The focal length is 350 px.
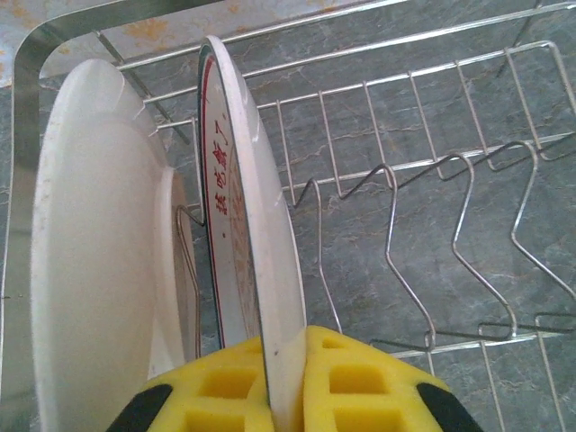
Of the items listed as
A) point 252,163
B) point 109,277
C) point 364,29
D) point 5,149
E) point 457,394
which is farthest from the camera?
point 5,149

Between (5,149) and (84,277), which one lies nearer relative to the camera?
(84,277)

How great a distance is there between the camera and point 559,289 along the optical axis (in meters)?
0.217

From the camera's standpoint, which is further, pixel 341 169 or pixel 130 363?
pixel 341 169

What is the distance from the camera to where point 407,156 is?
245mm

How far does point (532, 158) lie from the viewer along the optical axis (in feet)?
0.762

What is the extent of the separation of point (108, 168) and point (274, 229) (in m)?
0.056

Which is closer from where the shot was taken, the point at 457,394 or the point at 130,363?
the point at 130,363

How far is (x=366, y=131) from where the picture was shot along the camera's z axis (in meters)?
0.253

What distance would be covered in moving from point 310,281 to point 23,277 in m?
0.158

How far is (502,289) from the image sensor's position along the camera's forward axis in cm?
22.1

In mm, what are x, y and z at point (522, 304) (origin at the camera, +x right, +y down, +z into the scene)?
(144, 57, 218)

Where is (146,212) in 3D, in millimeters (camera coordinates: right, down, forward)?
(-46, 0, 111)

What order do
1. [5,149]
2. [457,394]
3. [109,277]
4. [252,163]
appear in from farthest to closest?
1. [5,149]
2. [457,394]
3. [109,277]
4. [252,163]

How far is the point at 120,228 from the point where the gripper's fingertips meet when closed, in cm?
5.6

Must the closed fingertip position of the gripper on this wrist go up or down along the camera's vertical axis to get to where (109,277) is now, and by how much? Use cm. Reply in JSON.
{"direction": "up", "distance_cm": 1.9}

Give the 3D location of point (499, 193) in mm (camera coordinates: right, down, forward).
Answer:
(138, -13, 232)

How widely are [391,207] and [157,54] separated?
22.9 cm

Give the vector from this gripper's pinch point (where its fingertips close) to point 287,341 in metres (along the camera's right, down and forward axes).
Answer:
(-0.001, -0.012, -0.031)

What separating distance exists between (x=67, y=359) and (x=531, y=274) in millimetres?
248

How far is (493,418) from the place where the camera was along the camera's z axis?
209 millimetres

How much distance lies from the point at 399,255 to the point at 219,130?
153 mm

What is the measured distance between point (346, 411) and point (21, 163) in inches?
7.03

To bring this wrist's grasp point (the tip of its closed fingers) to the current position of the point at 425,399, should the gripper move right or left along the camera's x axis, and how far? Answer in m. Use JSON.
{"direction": "right", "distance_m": 0.022}

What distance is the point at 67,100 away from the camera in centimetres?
8.5

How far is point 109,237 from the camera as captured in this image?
0.089 metres

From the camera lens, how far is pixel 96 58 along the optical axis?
288 mm
